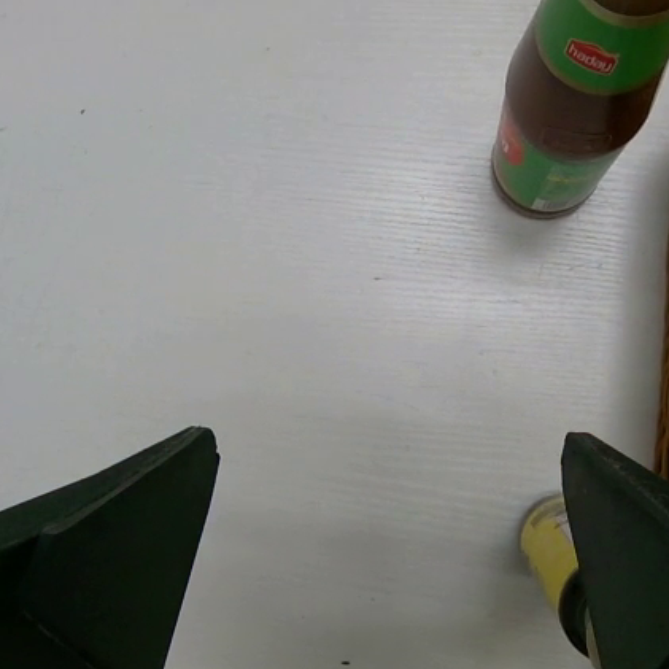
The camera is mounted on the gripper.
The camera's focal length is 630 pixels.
| the red sauce bottle seen at (x=579, y=100) side relative to gripper (left/right) | right |
| fingertip plane to the red sauce bottle seen at (x=579, y=100) (centimeters) | 10.5 |
